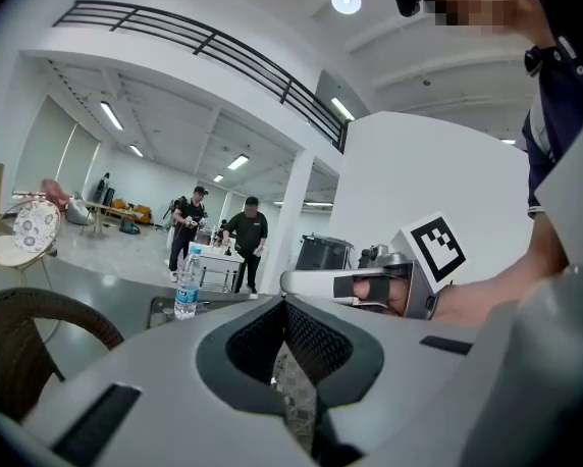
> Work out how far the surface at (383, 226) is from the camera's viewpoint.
about 2.1 m
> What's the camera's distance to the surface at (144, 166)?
about 3.6 m
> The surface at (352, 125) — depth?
about 2.7 m
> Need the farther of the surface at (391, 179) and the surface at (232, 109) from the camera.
the surface at (391, 179)
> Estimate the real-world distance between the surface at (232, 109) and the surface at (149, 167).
about 4.7 m
